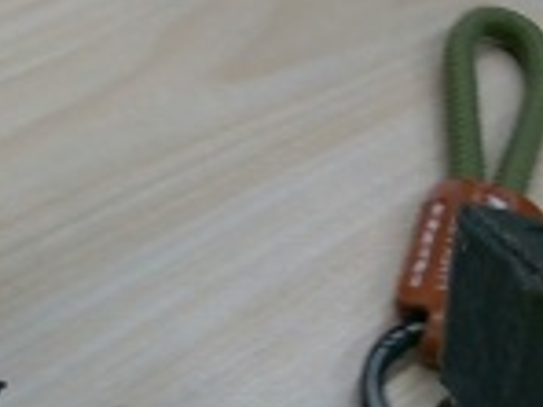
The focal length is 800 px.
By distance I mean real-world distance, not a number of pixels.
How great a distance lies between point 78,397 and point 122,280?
0.026 meters

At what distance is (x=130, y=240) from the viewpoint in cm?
15.6

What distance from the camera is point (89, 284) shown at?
0.148m

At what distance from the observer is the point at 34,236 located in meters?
0.153

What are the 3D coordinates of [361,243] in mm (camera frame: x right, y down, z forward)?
(17, 8, 164)

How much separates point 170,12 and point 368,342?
0.103 m

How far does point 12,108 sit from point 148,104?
3.1 centimetres

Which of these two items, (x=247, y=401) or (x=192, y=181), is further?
(x=192, y=181)

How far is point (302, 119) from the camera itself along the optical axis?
0.607 feet

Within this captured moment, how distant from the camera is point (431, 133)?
0.615 ft

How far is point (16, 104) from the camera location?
176 mm

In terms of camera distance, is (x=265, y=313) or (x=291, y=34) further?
(x=291, y=34)

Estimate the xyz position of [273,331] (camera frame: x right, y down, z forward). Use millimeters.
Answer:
(0, 23, 147)

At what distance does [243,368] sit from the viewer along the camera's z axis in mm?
141

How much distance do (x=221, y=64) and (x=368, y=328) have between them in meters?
0.077

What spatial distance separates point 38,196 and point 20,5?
0.066m

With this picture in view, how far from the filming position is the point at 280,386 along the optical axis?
140 mm

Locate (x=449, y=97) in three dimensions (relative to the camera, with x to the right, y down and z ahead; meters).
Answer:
(0.039, -0.024, 0.188)

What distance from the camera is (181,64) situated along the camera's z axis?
192mm

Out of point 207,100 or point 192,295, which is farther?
point 207,100

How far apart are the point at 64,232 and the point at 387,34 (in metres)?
0.101

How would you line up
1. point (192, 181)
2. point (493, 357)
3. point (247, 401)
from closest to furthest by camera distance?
point (493, 357), point (247, 401), point (192, 181)

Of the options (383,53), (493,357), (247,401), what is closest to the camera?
(493,357)
